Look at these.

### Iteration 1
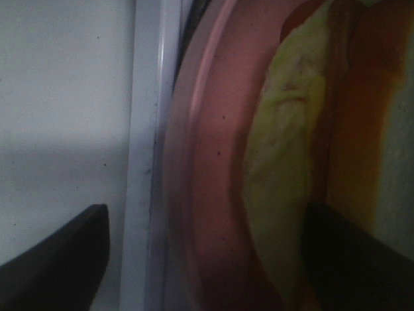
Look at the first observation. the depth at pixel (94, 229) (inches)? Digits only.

4.1


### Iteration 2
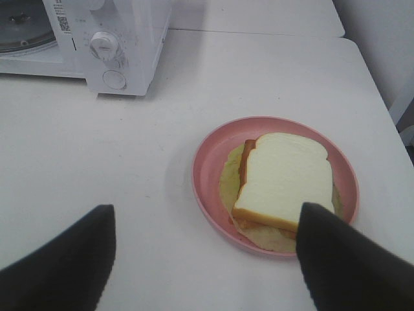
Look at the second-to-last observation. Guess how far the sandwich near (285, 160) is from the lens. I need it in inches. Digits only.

4.9

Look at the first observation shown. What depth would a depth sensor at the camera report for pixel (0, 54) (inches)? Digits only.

5.4

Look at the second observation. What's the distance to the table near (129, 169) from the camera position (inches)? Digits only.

17.6

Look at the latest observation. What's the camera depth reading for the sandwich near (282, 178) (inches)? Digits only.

15.1

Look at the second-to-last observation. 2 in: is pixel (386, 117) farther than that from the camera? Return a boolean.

True

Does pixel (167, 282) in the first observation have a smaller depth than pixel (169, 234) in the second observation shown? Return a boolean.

True

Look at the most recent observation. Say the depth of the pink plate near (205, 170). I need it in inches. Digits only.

17.3

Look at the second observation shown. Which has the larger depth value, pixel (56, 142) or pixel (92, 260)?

pixel (56, 142)

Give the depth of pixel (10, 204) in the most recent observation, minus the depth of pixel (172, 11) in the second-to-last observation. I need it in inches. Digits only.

11.1

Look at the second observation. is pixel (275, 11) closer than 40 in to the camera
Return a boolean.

True

